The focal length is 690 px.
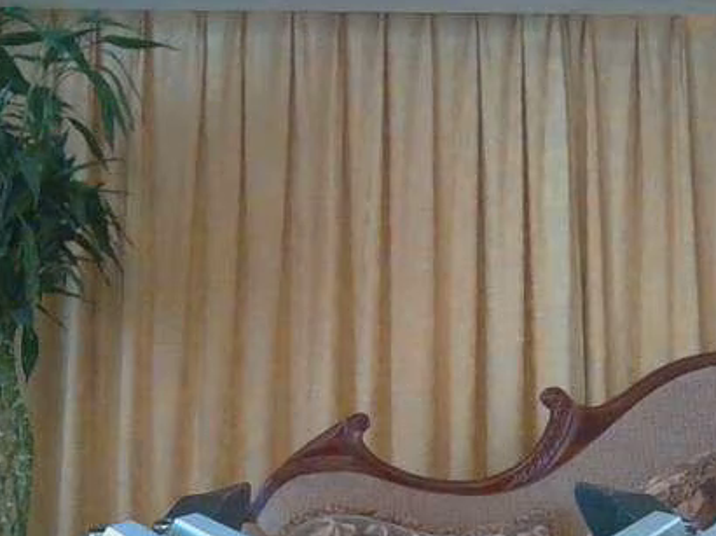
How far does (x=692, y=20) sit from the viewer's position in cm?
259.9

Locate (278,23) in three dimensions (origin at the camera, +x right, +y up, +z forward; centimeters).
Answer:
(-28.7, 88.6, 261.7)

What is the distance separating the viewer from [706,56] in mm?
2575

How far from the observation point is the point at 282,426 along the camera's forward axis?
7.845 feet

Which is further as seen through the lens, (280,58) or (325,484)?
(280,58)

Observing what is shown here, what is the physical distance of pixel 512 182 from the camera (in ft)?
8.126

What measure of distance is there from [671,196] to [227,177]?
5.268ft

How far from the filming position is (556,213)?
243.4cm

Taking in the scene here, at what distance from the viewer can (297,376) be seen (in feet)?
7.935

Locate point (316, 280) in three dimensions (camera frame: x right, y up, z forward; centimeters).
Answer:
(-14.3, -4.7, 246.1)

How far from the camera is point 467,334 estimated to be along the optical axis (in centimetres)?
241.7

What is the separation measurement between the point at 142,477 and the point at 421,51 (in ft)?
5.972

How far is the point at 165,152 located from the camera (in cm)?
255.0

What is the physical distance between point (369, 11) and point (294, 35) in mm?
288

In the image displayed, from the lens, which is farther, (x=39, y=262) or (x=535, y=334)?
(x=535, y=334)

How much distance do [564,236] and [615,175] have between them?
1.030ft

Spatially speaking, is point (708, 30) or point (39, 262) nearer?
point (39, 262)

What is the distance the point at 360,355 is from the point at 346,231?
0.446 meters

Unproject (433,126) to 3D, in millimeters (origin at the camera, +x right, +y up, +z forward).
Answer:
(277, 506, 2539)

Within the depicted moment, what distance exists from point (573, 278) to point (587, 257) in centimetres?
10.4

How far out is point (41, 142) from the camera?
6.282 feet
